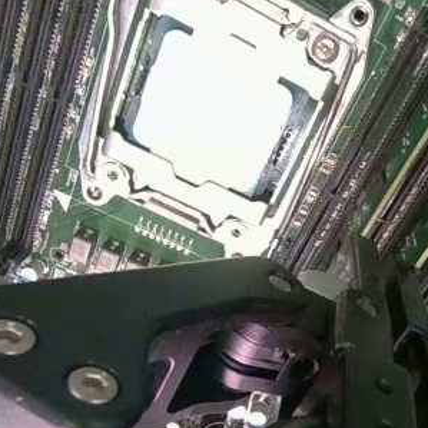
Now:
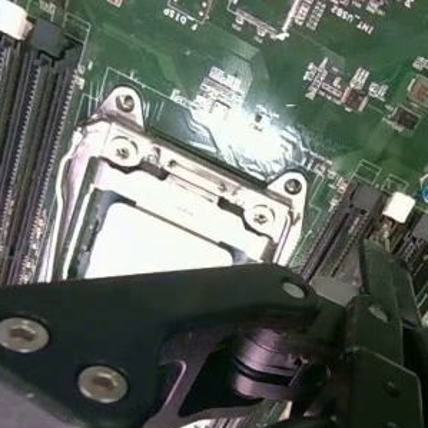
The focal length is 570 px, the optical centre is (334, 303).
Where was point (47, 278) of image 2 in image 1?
[92, 130]
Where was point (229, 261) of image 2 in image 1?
[287, 103]
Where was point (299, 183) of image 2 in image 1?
[365, 14]
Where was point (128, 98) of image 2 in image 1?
out of view
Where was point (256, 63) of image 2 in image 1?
out of view
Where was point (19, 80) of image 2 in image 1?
out of view
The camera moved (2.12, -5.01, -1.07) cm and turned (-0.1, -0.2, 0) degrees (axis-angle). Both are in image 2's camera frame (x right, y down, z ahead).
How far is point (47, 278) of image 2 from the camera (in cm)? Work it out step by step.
Match in image 1: (92, 130)
Lens distortion: small
With the camera's turn undone = (92, 130) rotated by (0.1, 0.2, 0) degrees = (94, 129)
Shift in y = 129 - 278 = -149 px
Pixels from centre = 129 - 303 = -174 px
Depth = (focal length * move down - pixels from centre * move ahead) / shift = (570 * (-5.01) - (-174) * (-1.07)) / (-149) = (-2855.7 - 186.18) / (-149) = -3041.88 / (-149) = 20.4 cm
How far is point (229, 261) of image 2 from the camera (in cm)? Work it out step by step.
Match in image 1: (287, 103)
Lens distortion: small
With the camera's turn undone = (287, 103) rotated by (0.1, 0.2, 0) degrees = (289, 102)
Shift in y = 102 - 261 = -159 px
Pixels from centre = 102 - 303 = -201 px
Depth = (focal length * move down - pixels from centre * move ahead) / shift = (570 * (-5.01) - (-201) * (-1.07)) / (-159) = (-2855.7 - 215.07) / (-159) = -3070.77 / (-159) = 19.3 cm
